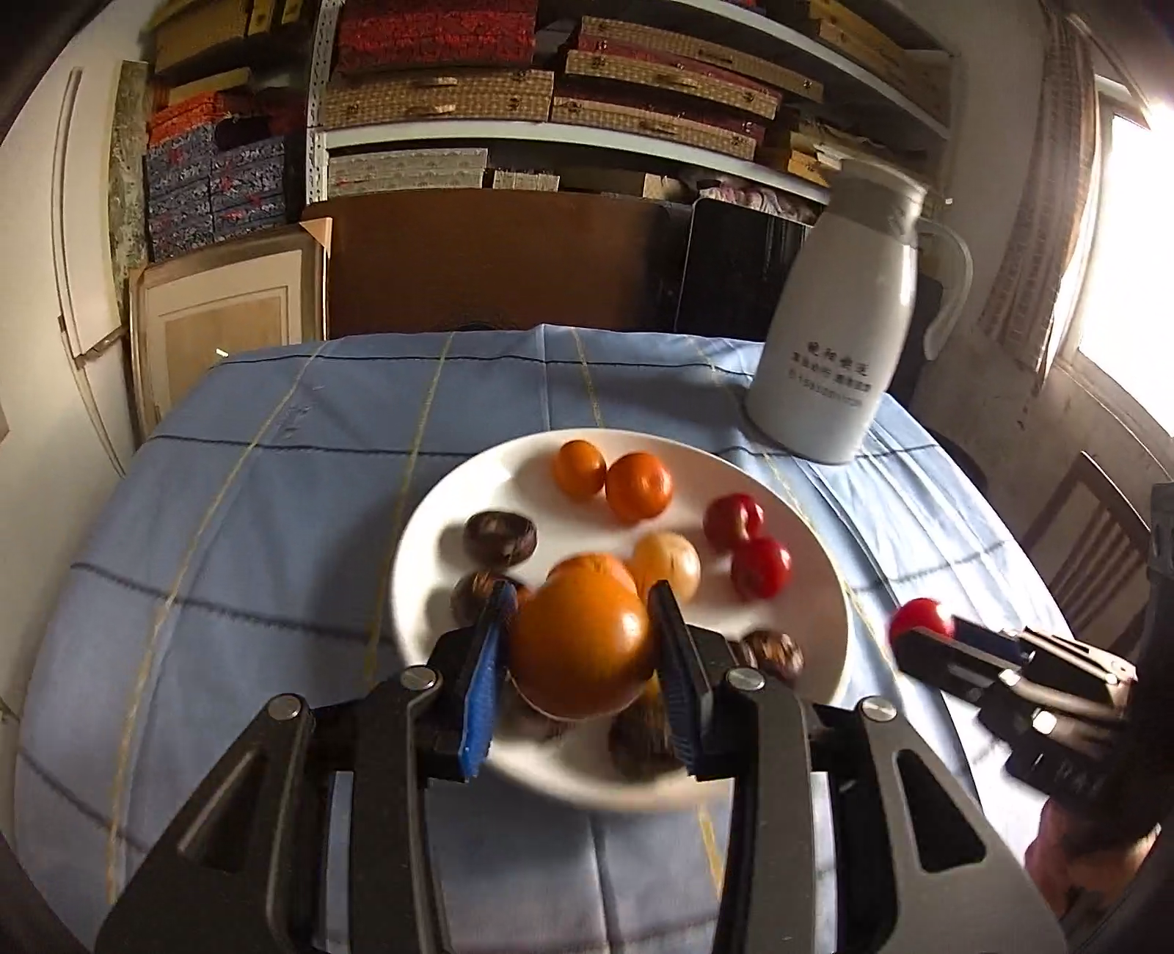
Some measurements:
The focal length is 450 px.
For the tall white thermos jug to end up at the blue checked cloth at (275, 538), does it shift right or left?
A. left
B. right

A. left

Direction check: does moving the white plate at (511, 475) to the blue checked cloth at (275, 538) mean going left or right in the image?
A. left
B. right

A. left

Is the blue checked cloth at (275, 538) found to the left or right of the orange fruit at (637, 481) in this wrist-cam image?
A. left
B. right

A. left

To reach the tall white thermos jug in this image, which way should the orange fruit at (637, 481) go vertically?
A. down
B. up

B. up

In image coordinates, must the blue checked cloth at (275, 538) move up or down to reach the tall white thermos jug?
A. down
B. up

B. up

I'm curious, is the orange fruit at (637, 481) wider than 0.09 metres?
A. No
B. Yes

A. No

